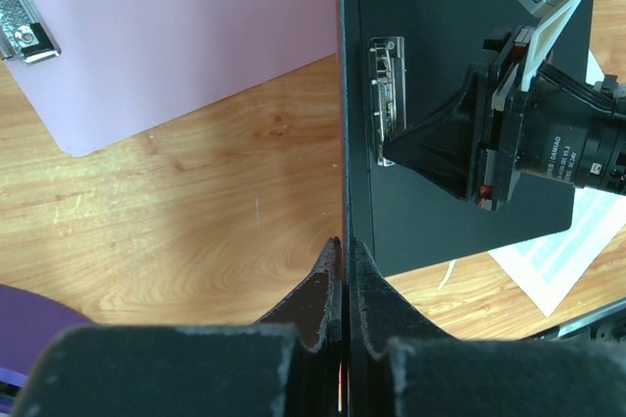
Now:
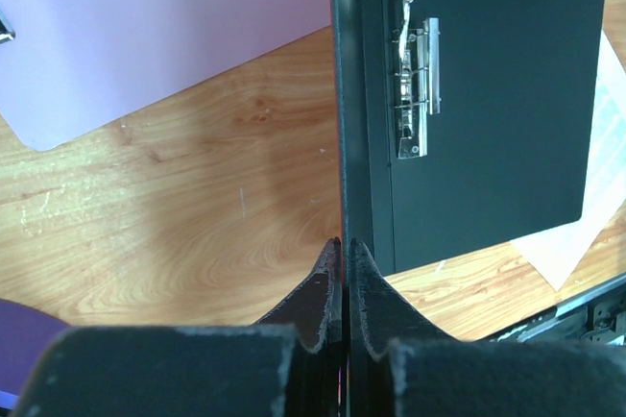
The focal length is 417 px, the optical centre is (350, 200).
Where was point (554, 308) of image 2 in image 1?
[556, 328]
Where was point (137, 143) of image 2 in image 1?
[163, 153]
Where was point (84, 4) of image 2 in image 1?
[123, 25]
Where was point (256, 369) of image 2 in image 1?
on the gripper
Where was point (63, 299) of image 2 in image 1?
[87, 295]
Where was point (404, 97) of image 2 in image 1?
moved
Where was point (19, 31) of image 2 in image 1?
[65, 48]
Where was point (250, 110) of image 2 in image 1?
[269, 125]
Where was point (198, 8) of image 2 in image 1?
[225, 30]
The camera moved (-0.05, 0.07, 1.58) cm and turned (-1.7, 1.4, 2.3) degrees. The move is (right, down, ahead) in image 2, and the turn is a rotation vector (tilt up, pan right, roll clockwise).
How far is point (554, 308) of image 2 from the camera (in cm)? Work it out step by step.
Same point in image 1: (556, 328)
Lens distortion: small
Corrected for the turn = (556, 328) rotated by (1.7, -1.4, -2.3) degrees = (546, 305)
Shift in x = 546 - 554 = -8 px, too small to triangulate
Depth by eye ≈ 48.0 cm
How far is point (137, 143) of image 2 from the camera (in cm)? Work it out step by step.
Same point in image 1: (163, 153)
Lens distortion: small
Corrected for the turn = (163, 153) rotated by (1.7, -1.4, -2.3) degrees = (148, 148)
Shift in x = 148 - 137 = 11 px
Pixels from centre = 148 - 350 = -202 px
Depth = (focal length × move right - pixels from centre × move ahead) / shift = (417 × (-0.05) - (-202) × 1.58) / 11 = (-20.85 - (-319.16)) / 11 = 298.31 / 11 = 27.1 cm
